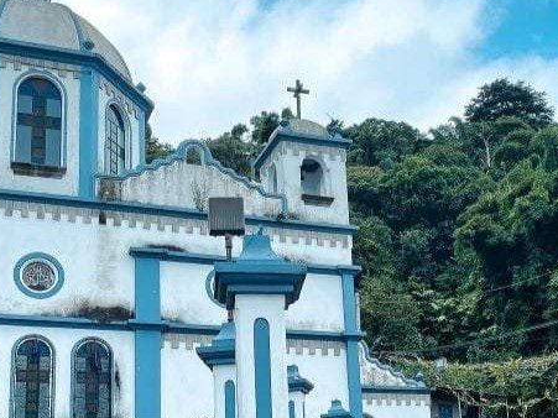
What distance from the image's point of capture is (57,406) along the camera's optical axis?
17821mm

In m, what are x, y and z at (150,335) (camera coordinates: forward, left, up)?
(18.77, 2.36, -2.33)

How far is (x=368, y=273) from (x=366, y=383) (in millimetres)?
16803

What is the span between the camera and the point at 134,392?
1836 centimetres

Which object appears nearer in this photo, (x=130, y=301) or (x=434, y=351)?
(x=130, y=301)

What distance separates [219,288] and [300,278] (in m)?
0.61

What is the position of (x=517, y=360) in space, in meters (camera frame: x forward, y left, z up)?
(26.38, -6.29, -3.99)

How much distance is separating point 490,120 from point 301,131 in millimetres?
38410

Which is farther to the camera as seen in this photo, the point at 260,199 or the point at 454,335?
the point at 454,335

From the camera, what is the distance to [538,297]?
3224 centimetres

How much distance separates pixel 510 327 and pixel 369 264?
23.0 feet

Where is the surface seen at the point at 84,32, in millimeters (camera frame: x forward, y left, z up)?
(21191, 3956, 3597)

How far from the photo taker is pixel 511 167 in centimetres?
4818

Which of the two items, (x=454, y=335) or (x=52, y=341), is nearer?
(x=52, y=341)

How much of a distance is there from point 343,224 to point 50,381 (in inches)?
275

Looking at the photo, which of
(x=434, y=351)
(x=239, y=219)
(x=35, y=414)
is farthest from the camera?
(x=434, y=351)

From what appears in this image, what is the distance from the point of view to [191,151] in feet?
78.6

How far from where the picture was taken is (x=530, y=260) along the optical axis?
109 feet

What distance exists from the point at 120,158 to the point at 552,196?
1746 cm

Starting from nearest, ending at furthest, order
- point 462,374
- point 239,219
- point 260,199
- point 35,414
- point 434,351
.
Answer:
point 239,219
point 35,414
point 260,199
point 462,374
point 434,351

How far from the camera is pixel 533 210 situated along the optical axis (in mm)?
33116

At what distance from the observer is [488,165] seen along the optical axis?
5268 cm

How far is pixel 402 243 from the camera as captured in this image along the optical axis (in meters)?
41.4
